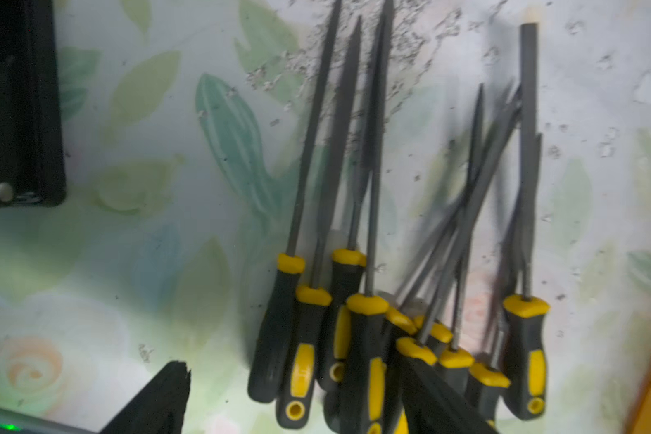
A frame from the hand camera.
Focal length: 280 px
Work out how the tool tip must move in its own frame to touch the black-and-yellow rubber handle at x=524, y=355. right: 11.0 centimetres, then down: 3.3 centimetres, then forward: 2.5 centimetres
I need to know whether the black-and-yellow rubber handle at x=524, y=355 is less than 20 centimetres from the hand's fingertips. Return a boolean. true
